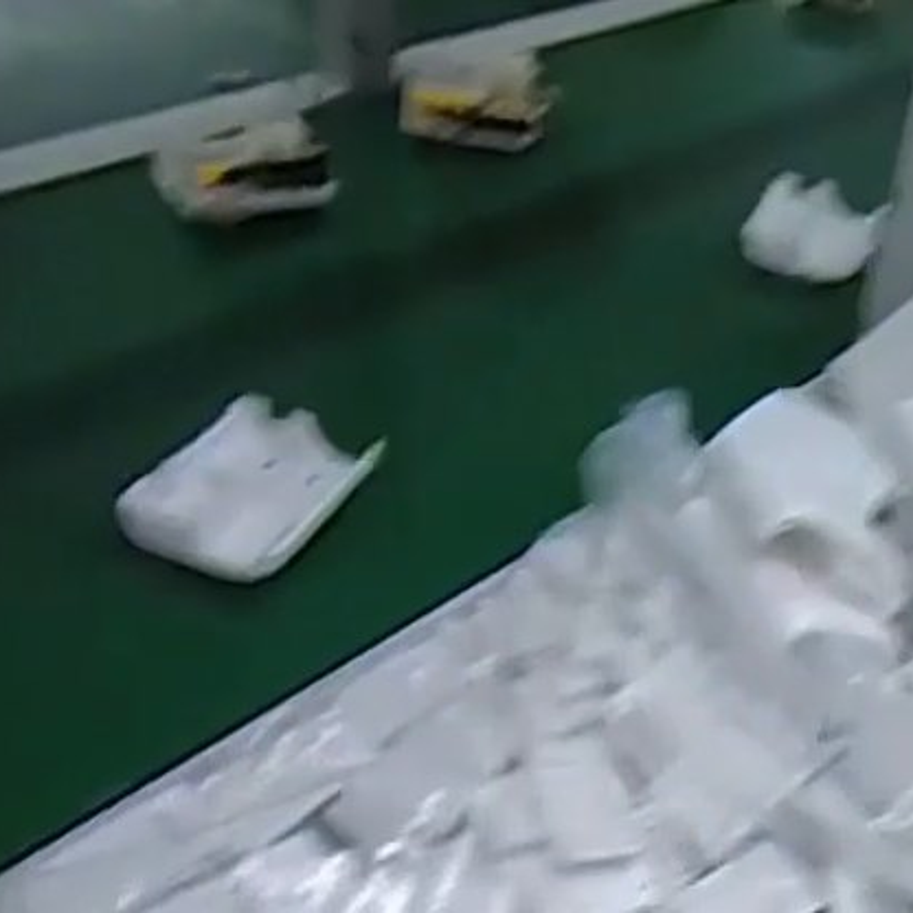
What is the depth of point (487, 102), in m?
0.846
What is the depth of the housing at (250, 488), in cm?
53.4
